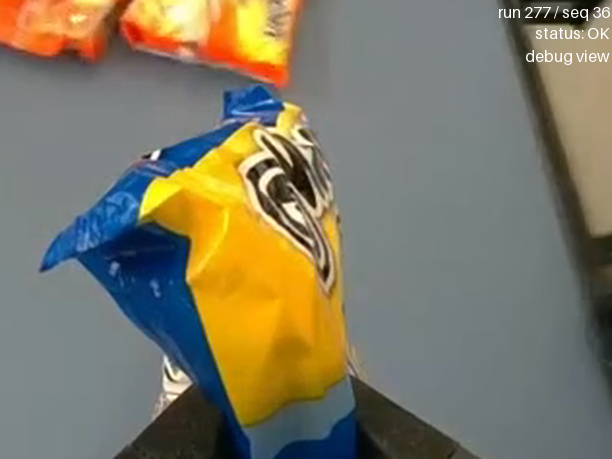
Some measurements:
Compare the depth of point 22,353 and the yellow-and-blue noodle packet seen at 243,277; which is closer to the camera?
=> the yellow-and-blue noodle packet seen at 243,277
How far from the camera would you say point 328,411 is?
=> 8 centimetres
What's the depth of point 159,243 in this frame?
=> 8 centimetres
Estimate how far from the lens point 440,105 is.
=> 45 centimetres
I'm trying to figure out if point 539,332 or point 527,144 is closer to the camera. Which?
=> point 539,332
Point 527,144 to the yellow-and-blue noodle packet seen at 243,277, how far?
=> 41 centimetres
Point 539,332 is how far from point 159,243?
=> 35 centimetres
